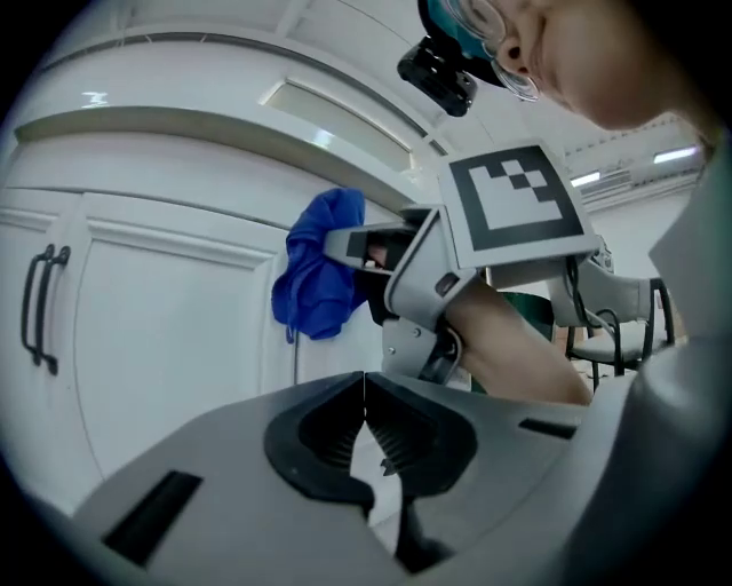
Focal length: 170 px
Operator: I'm trying to figure out if the cloth @ (319, 279) or the surface at (285, 171) is closer to the camera. Which?
Robot: The cloth @ (319, 279)
Operator: I'm trying to figure out if the surface at (361, 239) or the surface at (421, 262) is closer to the camera. Which?
Robot: The surface at (421, 262)
Operator: I'm trying to figure out if the surface at (458, 173) or the surface at (313, 280) is closer to the camera. Which?
Robot: The surface at (458, 173)
Operator: I'm trying to figure out if the surface at (339, 279) or the surface at (487, 229) is closer to the camera. Which?
Robot: The surface at (487, 229)
Operator: How far is the cloth @ (319, 279) away from the surface at (361, 239)?
Robot: Approximately 0.053 m
Operator: Give the 3D distance separating the surface at (285, 171) and the surface at (313, 280).
Robot: Approximately 0.157 m
Operator: Distance of the surface at (421, 262) relative to the surface at (487, 229)?
Robot: Approximately 0.041 m
